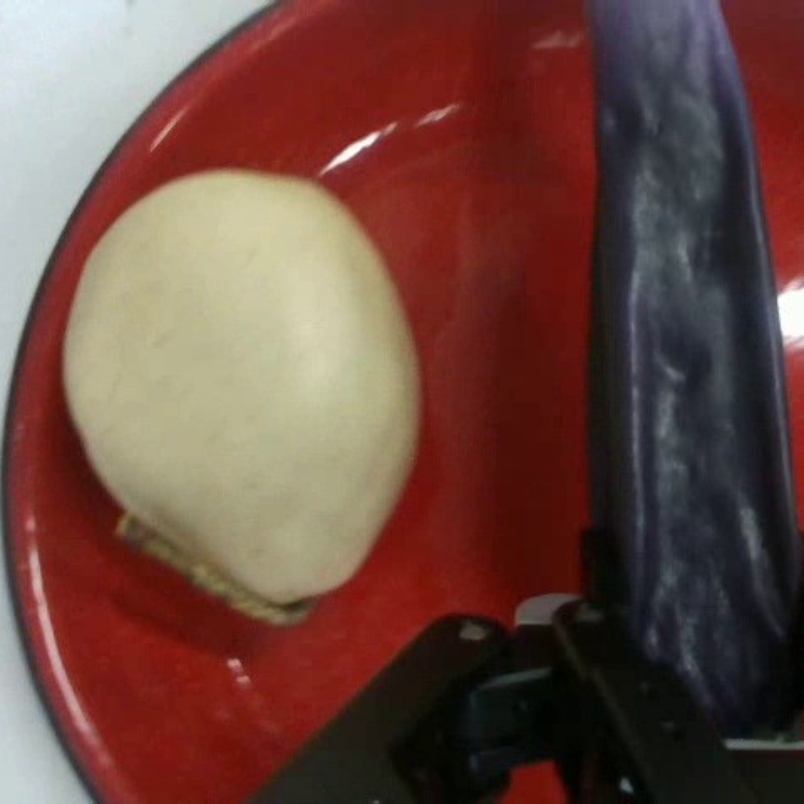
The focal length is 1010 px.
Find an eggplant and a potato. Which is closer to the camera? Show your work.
Eggplant: pixel (694, 386), depth ≈ 16.0 cm
Potato: pixel (242, 386), depth ≈ 19.0 cm
Depths: 16.0 < 19.0
Closer: eggplant
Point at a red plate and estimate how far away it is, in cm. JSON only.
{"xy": [476, 185], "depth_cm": 25.4}
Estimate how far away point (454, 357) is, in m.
0.250
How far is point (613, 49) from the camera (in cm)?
17.0
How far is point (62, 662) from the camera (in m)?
0.218
